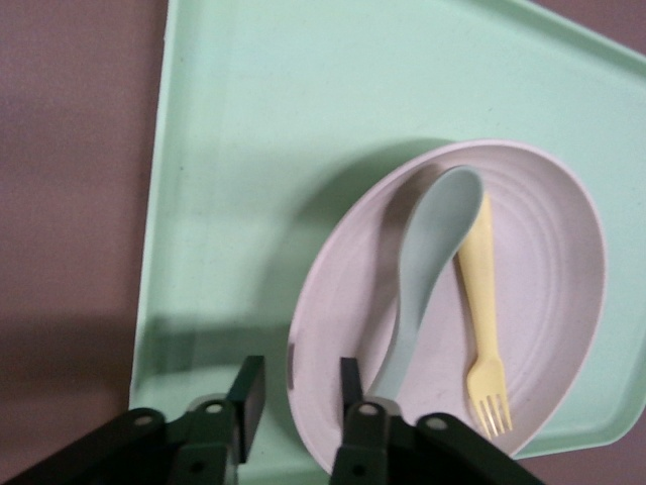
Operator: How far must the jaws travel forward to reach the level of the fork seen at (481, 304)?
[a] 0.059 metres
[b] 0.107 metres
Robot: a
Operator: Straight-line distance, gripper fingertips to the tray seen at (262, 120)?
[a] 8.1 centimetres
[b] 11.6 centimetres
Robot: b
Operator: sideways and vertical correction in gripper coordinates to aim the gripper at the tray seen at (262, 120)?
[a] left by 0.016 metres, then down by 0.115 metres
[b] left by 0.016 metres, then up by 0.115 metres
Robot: b
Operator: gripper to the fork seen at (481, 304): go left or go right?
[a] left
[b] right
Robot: b
